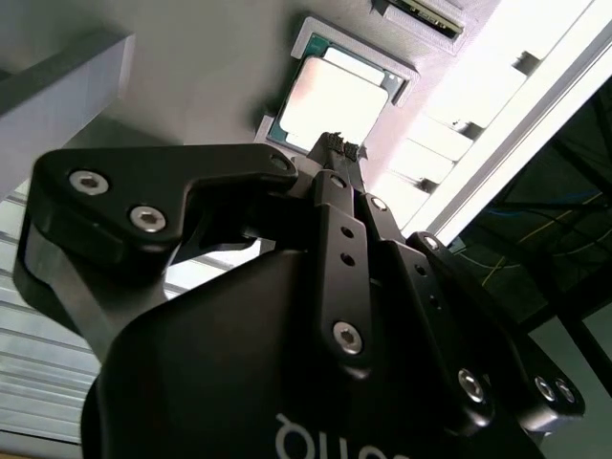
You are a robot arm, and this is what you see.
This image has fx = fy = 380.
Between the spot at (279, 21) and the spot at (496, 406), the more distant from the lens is the spot at (279, 21).
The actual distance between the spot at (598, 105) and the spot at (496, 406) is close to 48.5 inches.
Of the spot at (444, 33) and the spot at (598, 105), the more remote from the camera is the spot at (598, 105).
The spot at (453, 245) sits 52.5 inches from the camera.
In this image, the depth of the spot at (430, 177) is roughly 8.9 inches.
